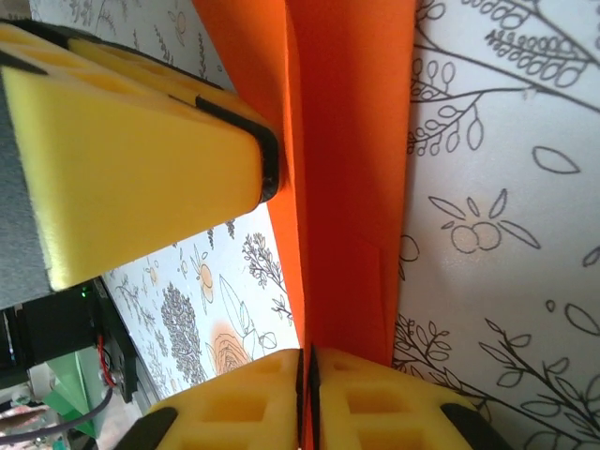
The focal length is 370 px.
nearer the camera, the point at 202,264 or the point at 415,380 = point at 415,380
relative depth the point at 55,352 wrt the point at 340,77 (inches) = 10.3
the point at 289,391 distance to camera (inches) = 2.6
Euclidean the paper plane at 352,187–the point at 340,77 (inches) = 0.9
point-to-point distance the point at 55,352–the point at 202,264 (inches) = 10.9
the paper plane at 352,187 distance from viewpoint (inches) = 3.1
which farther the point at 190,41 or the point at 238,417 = point at 190,41
